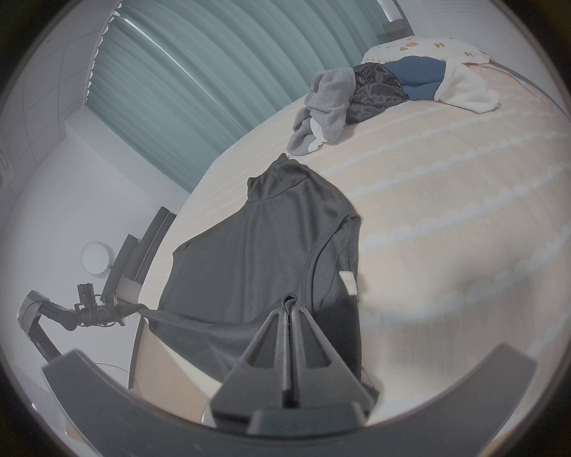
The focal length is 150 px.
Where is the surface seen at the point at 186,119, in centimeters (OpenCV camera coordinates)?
(-112.4, -123.7, 132.4)

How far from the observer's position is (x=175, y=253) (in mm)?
505

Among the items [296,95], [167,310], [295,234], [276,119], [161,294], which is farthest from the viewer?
[296,95]

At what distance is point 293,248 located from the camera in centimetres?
20.8

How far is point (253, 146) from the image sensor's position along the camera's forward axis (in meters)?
0.714

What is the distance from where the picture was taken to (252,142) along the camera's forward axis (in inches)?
31.08

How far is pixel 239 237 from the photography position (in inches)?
11.84

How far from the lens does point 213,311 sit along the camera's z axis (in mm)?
233

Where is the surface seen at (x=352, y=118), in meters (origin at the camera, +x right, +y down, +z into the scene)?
(0.153, -0.249, 0.285)

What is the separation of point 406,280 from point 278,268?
150 millimetres

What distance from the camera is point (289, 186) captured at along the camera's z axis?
28.9 cm

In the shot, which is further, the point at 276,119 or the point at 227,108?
the point at 227,108

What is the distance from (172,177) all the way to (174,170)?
182 millimetres

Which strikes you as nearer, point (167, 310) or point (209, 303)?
point (209, 303)

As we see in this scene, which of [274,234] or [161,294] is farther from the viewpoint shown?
[161,294]

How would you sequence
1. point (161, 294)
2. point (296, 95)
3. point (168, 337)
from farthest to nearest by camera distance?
point (296, 95) → point (161, 294) → point (168, 337)

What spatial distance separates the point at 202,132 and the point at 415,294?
6.874 ft

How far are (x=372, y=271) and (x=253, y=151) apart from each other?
0.677 metres

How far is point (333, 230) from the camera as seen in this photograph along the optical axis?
0.603 ft

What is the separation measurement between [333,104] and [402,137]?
0.501 feet

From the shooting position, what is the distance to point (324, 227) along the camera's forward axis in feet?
0.647

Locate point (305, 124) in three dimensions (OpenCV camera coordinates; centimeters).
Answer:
(5.3, -27.1, 35.4)

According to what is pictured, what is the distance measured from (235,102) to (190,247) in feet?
4.903
